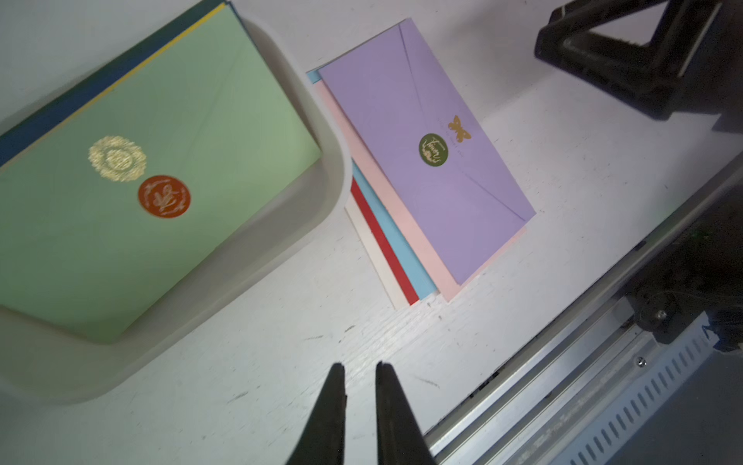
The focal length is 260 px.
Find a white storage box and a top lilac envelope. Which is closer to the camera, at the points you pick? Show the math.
White storage box: at (71, 364), depth ≈ 17.2 cm
Top lilac envelope: at (427, 141), depth ≈ 25.4 cm
Comparison: 17.2 < 25.4
Answer: white storage box
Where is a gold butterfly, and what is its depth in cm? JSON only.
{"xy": [455, 126], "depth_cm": 25.9}
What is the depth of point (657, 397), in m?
0.275
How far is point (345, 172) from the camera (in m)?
0.179
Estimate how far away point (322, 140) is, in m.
0.209
